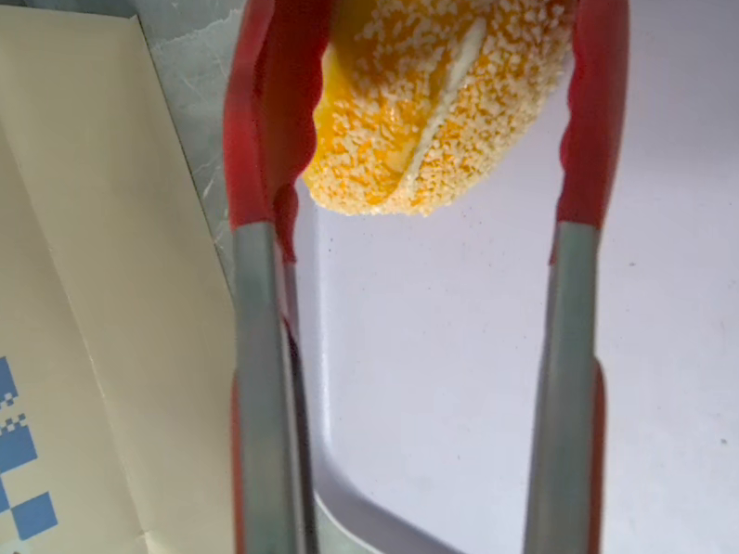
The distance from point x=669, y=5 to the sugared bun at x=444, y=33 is 0.07m.
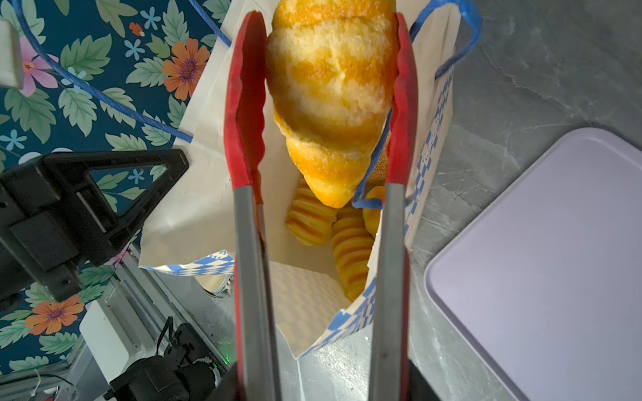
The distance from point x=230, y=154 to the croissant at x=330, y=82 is 0.05m.
